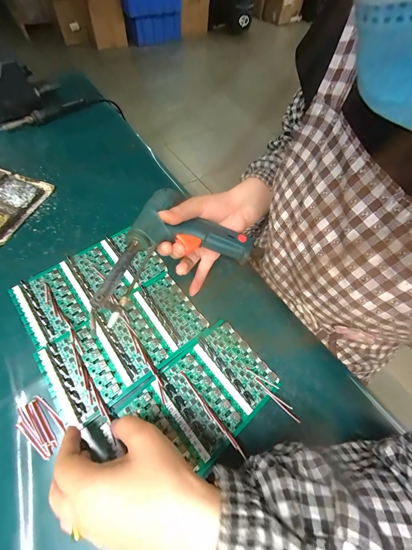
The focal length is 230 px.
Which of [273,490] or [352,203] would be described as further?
[352,203]

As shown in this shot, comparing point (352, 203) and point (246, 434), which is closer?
point (352, 203)

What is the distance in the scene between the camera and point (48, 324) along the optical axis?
294mm

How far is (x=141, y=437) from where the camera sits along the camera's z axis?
190 millimetres

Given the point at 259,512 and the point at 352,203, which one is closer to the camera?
the point at 259,512

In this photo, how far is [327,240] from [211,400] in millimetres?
213

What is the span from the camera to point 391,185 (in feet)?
0.56

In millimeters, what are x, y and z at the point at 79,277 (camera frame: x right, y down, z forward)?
(-179, 4, 327)

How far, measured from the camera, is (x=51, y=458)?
23.6 cm

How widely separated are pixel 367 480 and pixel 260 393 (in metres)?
0.11

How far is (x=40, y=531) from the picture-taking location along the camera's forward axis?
210 millimetres

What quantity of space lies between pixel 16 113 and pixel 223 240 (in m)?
0.52

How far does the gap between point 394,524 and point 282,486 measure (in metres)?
0.08

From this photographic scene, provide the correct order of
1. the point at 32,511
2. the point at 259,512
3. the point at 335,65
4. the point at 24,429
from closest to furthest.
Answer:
the point at 259,512 → the point at 335,65 → the point at 32,511 → the point at 24,429

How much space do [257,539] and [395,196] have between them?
248mm

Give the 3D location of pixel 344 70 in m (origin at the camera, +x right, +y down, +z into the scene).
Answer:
(0.111, -0.163, 0.186)

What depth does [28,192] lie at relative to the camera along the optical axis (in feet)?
1.24

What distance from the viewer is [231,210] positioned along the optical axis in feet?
1.01

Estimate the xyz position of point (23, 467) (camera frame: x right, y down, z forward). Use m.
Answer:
(-0.181, 0.190, 0.230)

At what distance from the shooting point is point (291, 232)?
25.0 centimetres

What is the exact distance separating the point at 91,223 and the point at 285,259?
30.8cm

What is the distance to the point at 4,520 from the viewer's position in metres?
0.21

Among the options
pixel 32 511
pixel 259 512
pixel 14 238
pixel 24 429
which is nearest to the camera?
pixel 259 512
